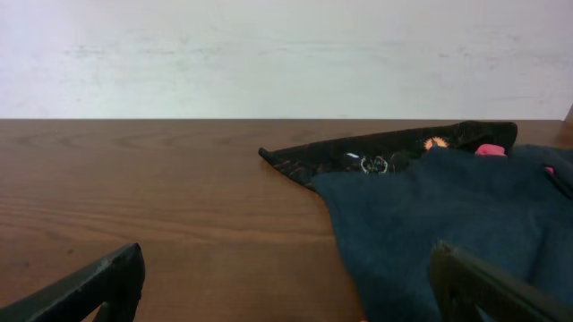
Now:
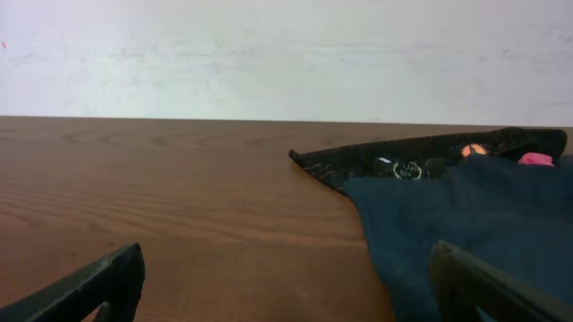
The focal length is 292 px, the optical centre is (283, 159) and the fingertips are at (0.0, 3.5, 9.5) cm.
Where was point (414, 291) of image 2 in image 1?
[379, 281]
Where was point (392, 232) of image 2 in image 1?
[359, 225]
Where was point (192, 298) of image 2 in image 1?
[159, 302]
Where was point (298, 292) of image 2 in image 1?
[268, 289]
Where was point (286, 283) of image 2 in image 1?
[255, 281]
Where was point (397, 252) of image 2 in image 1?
[364, 245]
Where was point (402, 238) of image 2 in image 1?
[369, 230]
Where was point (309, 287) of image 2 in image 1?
[279, 284]
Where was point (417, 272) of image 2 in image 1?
[383, 262]
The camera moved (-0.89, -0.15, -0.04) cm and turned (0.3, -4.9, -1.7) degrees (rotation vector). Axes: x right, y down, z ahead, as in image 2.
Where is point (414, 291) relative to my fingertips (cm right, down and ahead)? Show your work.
Match in image 1: (379, 281)
Lens distortion: small
Corrected for the turn = (379, 281) rotated by (-0.3, 4.9, 1.7) degrees = (404, 290)
Disparity in x = 404 - 414 = -10 px
Pixels from centre = 404 - 283 = 121 px
Depth = (focal length * move right - pixels from centre * move ahead) / disparity = (292 * (-0.89) - 121 * (-0.04)) / (-10) = (-259.88 - (-4.84)) / (-10) = -255.04 / (-10) = 25.5 cm
Right of the camera ≈ 11.5 cm
Down from the camera ≈ 11.7 cm
Offset = (right, down, depth) - fingertips = (11.5, 11.7, 25.5) - (0.0, 3.5, 9.5) = (11.5, 8.2, 16.0) cm
Between the fingers? no
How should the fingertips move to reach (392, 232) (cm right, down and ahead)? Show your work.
Match in image 1: (359, 225)
Lens distortion: small
Corrected for the turn = (359, 225) rotated by (-0.3, 4.9, 1.7) degrees = (384, 231)
Disparity in x = 384 - 392 = -8 px, too small to triangulate
Depth by eye ≈ 32.6 cm
Right of the camera = (x - centre x) * depth / focal length = (392 - 283) * 32.6 / 292 = 12.2 cm
Down from the camera = (y - centre y) * depth / focal length = (232 - 159) * 32.6 / 292 = 8.2 cm
Offset = (right, down, depth) - fingertips = (12.2, 8.2, 32.6) - (0.0, 3.5, 9.5) = (12.2, 4.7, 23.1) cm
Between the fingers? no
